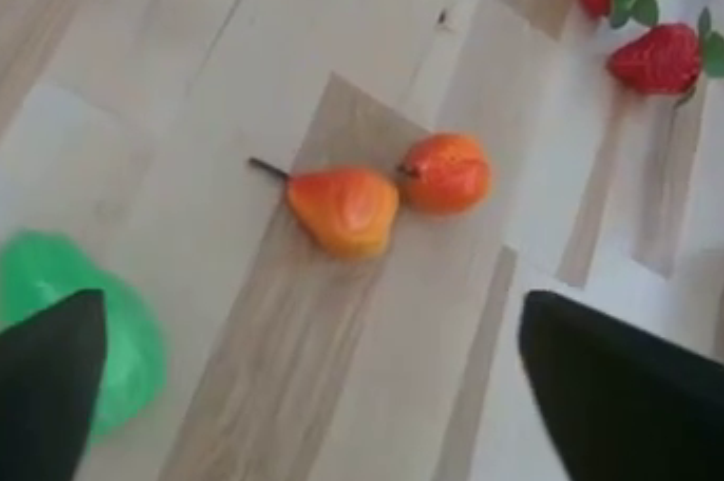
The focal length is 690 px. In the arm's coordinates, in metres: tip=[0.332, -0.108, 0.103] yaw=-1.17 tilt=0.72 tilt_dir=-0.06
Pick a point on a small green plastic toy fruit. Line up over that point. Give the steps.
Small green plastic toy fruit: pixel (134, 351)
Where the gripper would land: (164, 357)
Gap right in the picture ≈ -0.013 m
Gap up in the picture ≈ 0.000 m
Picture right, in the arm's axes = (cos(yaw), sin(yaw)) = (cos(-1.17), sin(-1.17)) = (0.390, -0.921)
Picture up, in the arm's axes = (-sin(yaw), cos(yaw)) = (0.921, 0.390)
Move = gap right × picture right + gap up × picture up = -0.013 × (0.390, -0.921) + 0.000 × (0.921, 0.390) = (-0.005, 0.012) m
Goal = tip + move = (0.332, -0.108) + (-0.005, 0.012) = (0.327, -0.096) m
Distance to move = √((-0.005)² + 0.012²) = 0.013 m
Lined up already (within 0.02 m)? 0.013 < 0.02, so yes
